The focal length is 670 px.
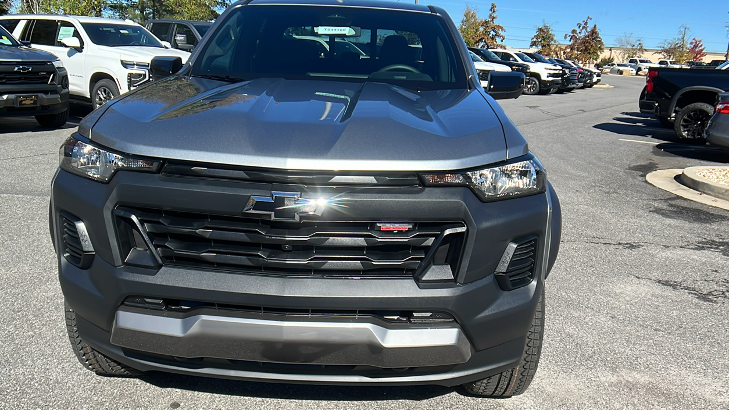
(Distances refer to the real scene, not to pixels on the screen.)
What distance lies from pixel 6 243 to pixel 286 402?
3189 millimetres

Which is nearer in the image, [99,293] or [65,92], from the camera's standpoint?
[99,293]

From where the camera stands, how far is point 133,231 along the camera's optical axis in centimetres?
243

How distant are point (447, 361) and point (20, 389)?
6.45ft

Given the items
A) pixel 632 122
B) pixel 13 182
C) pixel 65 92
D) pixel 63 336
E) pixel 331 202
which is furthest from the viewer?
pixel 632 122

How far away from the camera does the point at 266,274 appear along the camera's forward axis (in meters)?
2.38

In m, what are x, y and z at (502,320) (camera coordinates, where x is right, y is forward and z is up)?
(0.51, 2.52, -0.43)

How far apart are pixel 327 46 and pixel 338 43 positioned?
3.1 inches

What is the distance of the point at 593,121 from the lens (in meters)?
17.9

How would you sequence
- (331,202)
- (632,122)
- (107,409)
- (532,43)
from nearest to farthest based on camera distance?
(331,202) → (107,409) → (632,122) → (532,43)

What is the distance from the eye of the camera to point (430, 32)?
423 cm

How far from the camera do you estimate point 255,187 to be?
235cm

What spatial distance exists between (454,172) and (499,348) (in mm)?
708

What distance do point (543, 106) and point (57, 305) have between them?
67.1ft

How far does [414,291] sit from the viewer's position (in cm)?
236

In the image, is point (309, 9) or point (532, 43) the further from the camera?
point (532, 43)

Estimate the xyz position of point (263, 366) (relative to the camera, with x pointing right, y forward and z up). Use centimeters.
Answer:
(-38, 247, -60)

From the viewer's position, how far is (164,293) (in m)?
2.35

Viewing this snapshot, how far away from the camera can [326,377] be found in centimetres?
246

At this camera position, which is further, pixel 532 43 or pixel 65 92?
pixel 532 43

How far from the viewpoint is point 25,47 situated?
433 inches

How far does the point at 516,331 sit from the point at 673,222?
5107mm

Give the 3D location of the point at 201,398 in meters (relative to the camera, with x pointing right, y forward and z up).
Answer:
(-0.74, 3.00, -0.88)
